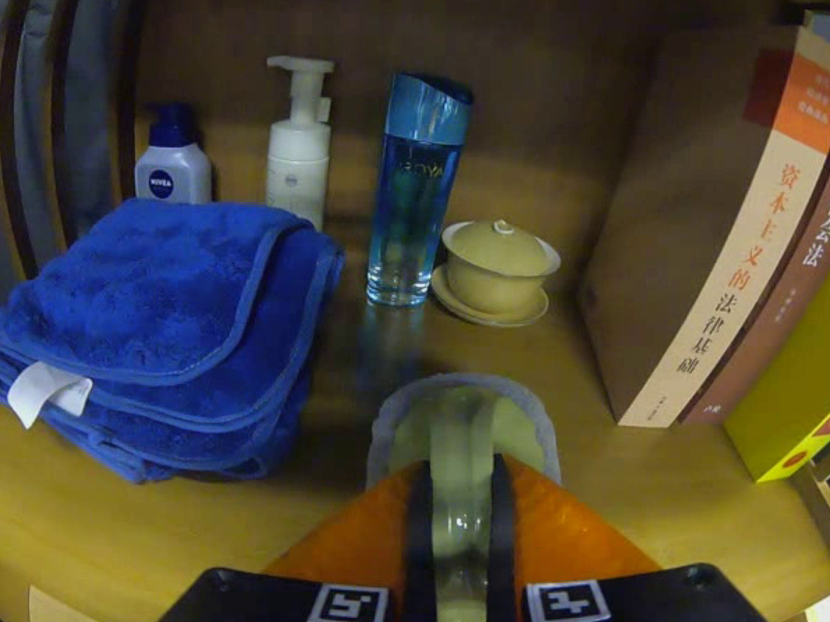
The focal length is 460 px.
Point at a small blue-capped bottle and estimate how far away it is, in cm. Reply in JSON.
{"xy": [429, 99], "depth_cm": 24.2}
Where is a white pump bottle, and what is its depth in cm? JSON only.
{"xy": [300, 134], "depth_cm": 27.7}
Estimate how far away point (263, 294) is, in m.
0.196
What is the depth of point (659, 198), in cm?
26.6
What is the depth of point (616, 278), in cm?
31.0
